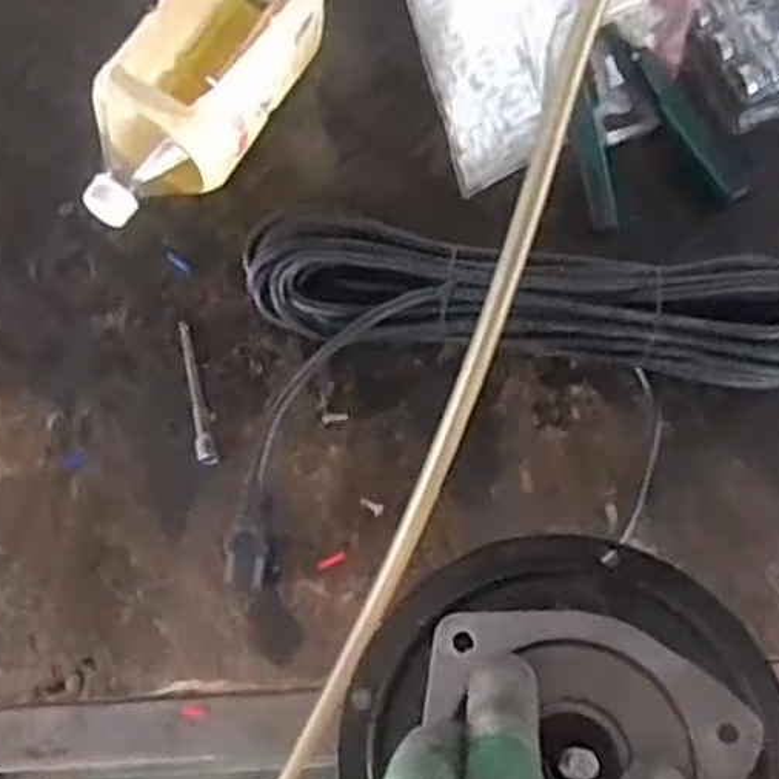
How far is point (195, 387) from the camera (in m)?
0.596
